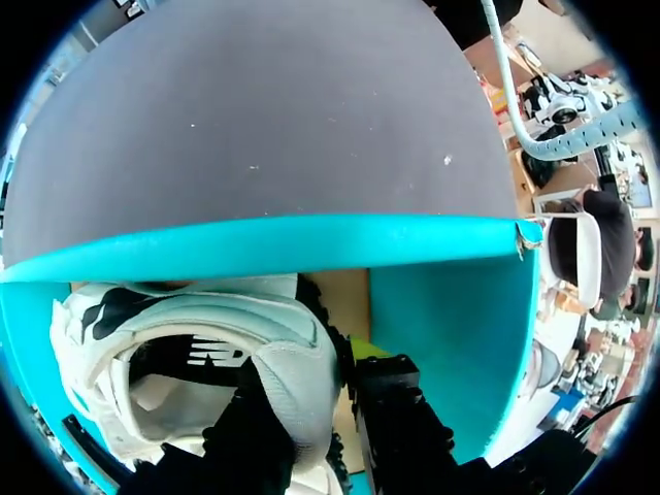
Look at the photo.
> Depth to pixel (x=393, y=146), please. (in mm) Digits only.
178
> pixel (x=410, y=331) vs pixel (x=505, y=197), which is further away
pixel (x=505, y=197)
> Which is the far one, pixel (x=376, y=174) or pixel (x=401, y=294)?
pixel (x=376, y=174)
> depth of pixel (x=286, y=136)
(in mm) Digits only.
163
> what depth is pixel (x=279, y=141) at
(in mm) Digits only.
162
